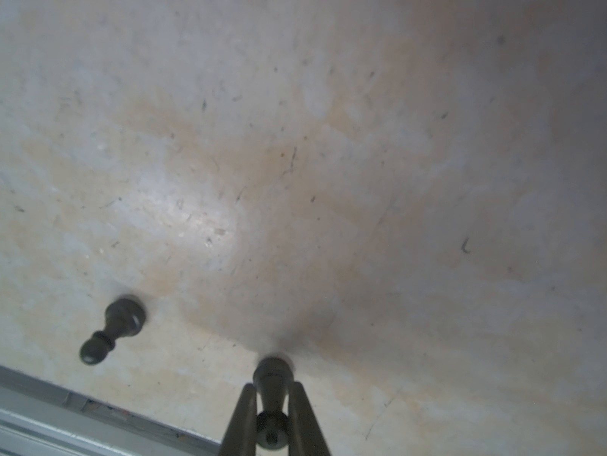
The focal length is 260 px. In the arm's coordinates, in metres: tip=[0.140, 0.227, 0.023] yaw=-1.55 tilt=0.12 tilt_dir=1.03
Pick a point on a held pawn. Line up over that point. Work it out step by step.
Held pawn: at (271, 375)
Where the gripper would land: (275, 384)
Gap right in the image ≈ -0.003 m
Gap up in the image ≈ -0.003 m
Image right, in the arm's axes = (cos(yaw), sin(yaw)) = (cos(-1.55), sin(-1.55)) = (0.021, -1.000)
Image up, in the arm's axes = (-sin(yaw), cos(yaw)) = (1.000, 0.021)
Move = gap right · image right + gap up · image up = -0.003 · (0.021, -1.000) + (-0.003) · (1.000, 0.021) = (-0.003, 0.003) m
New position = tip + move = (0.140, 0.227) + (-0.003, 0.003) = (0.137, 0.230) m
Length of the move = √((-0.003)² + 0.003²) = 0.004 m
Lined up to begin with (within 0.02 m)? 0.004 < 0.02, so yes
